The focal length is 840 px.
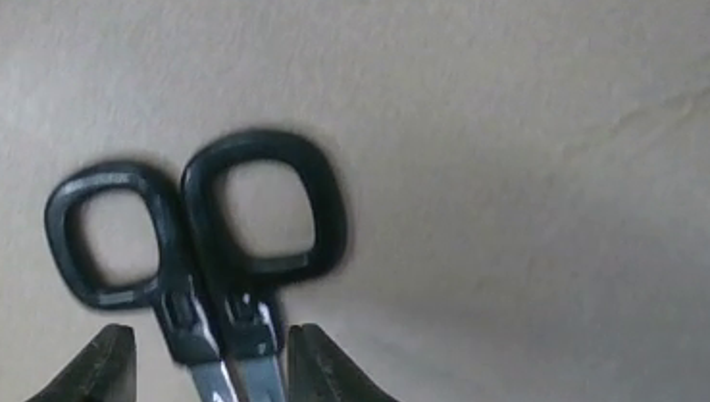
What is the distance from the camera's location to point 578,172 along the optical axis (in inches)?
6.33

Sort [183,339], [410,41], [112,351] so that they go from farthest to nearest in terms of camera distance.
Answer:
[183,339], [410,41], [112,351]

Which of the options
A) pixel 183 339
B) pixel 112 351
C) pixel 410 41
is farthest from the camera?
pixel 183 339

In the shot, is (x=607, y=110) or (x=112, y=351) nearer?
(x=112, y=351)

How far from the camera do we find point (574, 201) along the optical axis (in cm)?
16.3

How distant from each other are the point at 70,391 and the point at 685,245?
0.377ft

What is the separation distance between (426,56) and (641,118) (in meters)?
0.039

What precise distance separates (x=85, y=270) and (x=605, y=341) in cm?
10.8

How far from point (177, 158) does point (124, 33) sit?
0.087 ft

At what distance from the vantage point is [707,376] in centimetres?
17.2

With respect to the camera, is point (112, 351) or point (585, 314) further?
point (585, 314)

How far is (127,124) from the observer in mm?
165

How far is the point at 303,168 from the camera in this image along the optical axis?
164 millimetres

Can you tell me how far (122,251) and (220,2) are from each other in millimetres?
57

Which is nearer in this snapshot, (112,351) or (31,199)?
(112,351)

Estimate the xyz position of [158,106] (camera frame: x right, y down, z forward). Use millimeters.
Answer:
(-39, -19, 163)

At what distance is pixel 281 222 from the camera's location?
0.169 meters

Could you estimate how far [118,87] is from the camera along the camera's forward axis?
162 millimetres

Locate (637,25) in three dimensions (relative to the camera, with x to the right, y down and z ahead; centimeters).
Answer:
(4.7, -2.9, 15.2)

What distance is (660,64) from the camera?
153 mm

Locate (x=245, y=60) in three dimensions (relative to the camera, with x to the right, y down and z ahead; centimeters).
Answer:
(-2.1, -2.6, 15.9)

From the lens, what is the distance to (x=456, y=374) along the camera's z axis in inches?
6.95
